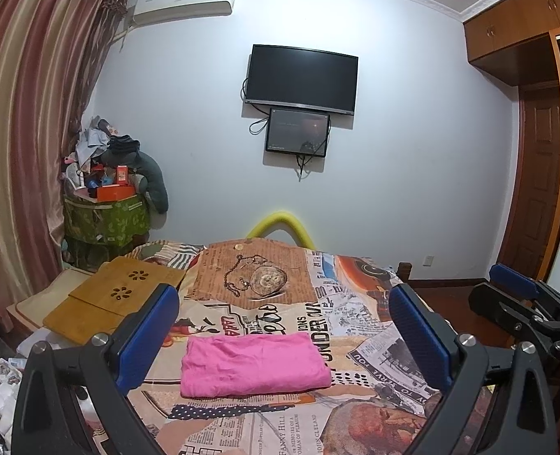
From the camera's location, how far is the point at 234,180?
1.682 metres

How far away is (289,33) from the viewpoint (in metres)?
1.378

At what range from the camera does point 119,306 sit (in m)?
0.616

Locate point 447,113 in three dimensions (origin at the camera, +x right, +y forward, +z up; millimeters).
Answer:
(1331, 1525, 886)

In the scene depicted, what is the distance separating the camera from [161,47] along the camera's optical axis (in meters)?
1.389

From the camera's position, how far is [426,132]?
1.573m

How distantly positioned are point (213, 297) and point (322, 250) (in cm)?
120.3

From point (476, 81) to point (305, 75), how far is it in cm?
158.7

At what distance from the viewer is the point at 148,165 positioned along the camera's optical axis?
1.480 m

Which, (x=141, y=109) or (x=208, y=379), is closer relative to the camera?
(x=208, y=379)

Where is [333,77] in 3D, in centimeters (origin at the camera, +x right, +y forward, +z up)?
(34.6, 141.1, 97.1)

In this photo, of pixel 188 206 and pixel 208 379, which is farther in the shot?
pixel 188 206

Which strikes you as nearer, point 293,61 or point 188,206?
point 293,61

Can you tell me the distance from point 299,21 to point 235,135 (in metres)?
0.986

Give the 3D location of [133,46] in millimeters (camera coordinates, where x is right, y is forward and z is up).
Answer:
(-1184, 1371, 1424)

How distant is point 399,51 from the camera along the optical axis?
1395mm

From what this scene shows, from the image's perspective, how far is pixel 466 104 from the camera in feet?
4.889

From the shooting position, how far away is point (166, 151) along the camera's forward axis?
1.615 meters

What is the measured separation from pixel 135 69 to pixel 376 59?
5.992 feet

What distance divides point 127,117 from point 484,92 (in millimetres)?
3025

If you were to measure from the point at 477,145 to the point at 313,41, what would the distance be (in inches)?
63.16
